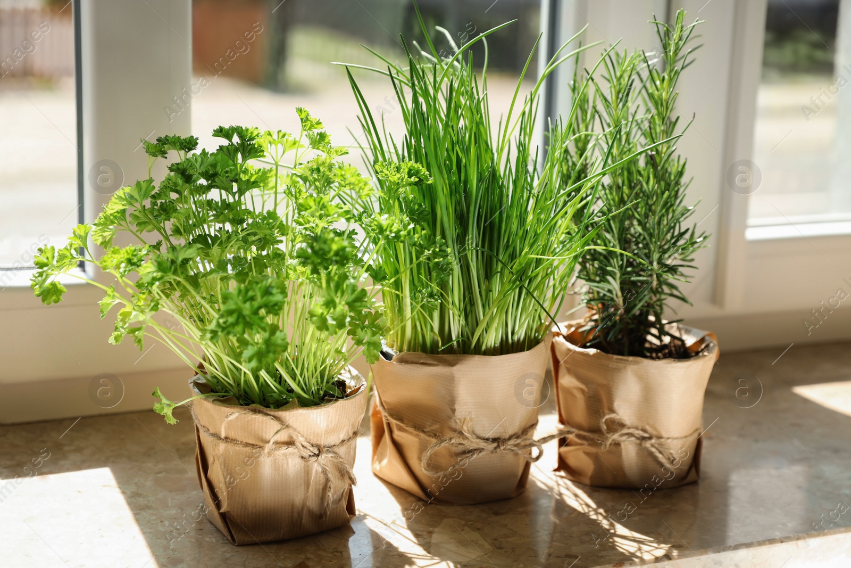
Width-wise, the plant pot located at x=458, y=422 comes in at 4.5 inches.
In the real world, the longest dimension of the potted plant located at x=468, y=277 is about 12.2 inches.
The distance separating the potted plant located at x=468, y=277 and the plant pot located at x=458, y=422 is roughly 3.8 inches.
